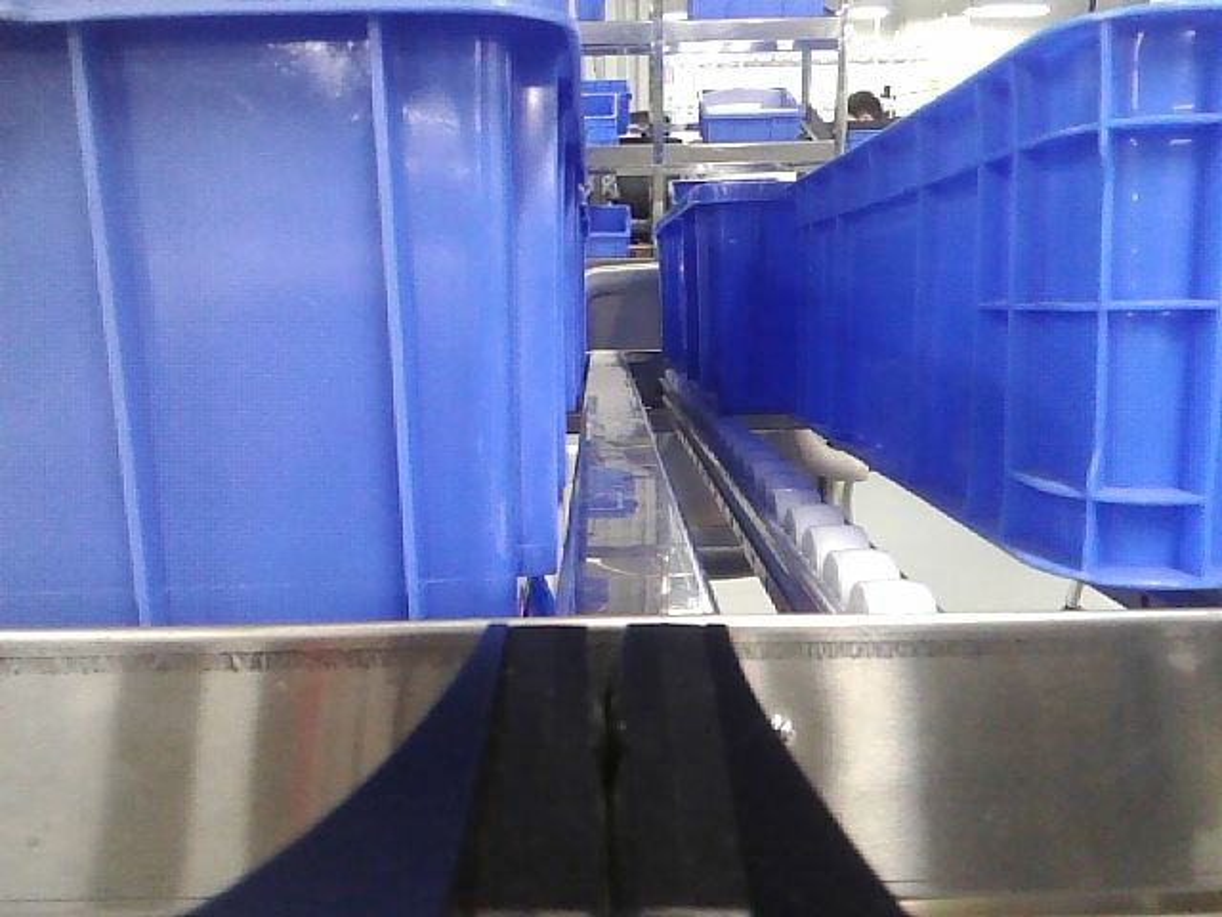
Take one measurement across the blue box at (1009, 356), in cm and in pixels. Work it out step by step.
Actual size ~ 15.4 cm
Opposite edges: (1009, 56), (1009, 549)
Size in the image = 549 - 56 = 493 px
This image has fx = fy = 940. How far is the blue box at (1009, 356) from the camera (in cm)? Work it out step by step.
Depth = focal length * actual size / size in the image = 940 * 15.4 / 493 = 29.4 cm
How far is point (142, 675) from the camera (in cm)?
23.8
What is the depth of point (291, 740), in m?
0.24
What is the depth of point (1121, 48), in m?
0.25
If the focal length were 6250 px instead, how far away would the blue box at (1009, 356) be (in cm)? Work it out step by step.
Depth = focal length * actual size / size in the image = 6250 * 15.4 / 493 = 195.2 cm
